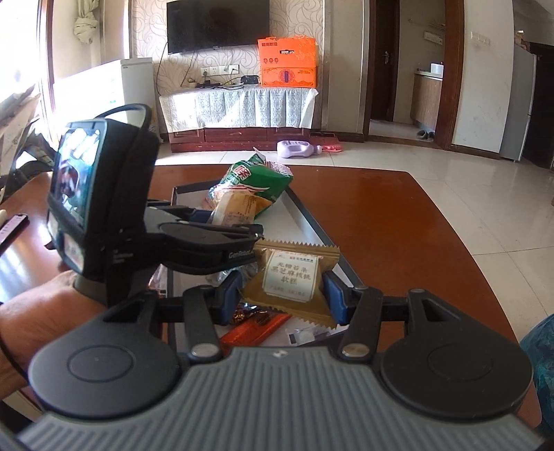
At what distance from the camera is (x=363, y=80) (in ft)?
6.51

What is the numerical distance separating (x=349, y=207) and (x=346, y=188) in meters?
0.07

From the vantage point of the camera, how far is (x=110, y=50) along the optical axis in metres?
1.78

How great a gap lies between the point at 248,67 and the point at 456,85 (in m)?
2.05

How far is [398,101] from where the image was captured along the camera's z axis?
3.15 metres

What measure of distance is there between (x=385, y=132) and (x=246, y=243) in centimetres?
287.1

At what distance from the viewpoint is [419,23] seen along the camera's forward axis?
244.6 cm

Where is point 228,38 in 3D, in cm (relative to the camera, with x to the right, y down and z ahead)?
(-45.9, -148.2, 178.8)

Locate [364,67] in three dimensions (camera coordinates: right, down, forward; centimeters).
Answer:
(72.9, -127.5, 191.2)

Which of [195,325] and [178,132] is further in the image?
[178,132]

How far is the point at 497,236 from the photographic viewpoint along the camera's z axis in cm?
105.2

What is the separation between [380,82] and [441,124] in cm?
121.8

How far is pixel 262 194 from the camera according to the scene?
13.34 inches

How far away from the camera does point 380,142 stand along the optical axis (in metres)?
2.31

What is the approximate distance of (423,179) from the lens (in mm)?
1630

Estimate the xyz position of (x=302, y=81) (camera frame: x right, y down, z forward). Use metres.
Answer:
(0.147, -0.949, 1.684)

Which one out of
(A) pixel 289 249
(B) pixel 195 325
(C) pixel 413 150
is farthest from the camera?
(C) pixel 413 150

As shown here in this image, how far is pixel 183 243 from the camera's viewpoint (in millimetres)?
141

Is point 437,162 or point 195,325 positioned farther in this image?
point 437,162

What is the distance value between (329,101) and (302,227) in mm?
2075

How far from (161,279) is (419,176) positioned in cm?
184.3

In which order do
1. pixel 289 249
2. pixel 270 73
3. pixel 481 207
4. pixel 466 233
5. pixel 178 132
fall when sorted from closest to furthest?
pixel 289 249 → pixel 466 233 → pixel 481 207 → pixel 270 73 → pixel 178 132

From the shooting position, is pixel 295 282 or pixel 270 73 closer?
pixel 295 282
